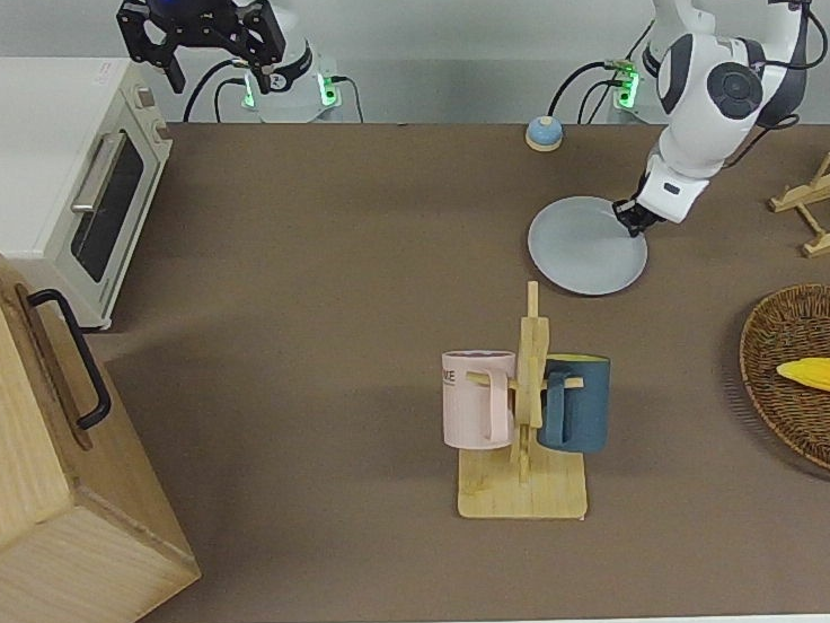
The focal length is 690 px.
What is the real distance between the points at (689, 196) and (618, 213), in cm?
13.8
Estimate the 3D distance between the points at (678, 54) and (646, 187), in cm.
17.1
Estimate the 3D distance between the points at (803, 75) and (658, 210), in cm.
24.6
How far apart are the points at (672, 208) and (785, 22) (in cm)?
27.1
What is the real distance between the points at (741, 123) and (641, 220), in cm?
27.6
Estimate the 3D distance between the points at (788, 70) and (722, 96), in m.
0.142
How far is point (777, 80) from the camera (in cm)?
86.7
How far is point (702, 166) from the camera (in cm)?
87.6
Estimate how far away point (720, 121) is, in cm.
80.0
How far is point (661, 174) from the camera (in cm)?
90.5
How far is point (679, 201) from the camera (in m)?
0.898
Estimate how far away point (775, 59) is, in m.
0.869
